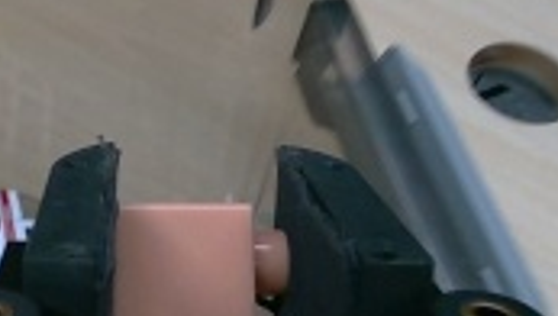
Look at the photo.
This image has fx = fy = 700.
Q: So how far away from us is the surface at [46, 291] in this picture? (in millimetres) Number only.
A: 71
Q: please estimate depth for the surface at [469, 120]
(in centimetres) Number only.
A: 34.1
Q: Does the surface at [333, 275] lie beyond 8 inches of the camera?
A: no
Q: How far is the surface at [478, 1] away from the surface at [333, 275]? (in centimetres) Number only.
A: 33.3
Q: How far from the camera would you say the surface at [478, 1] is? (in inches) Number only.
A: 15.3
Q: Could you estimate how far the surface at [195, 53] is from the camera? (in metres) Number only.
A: 0.221
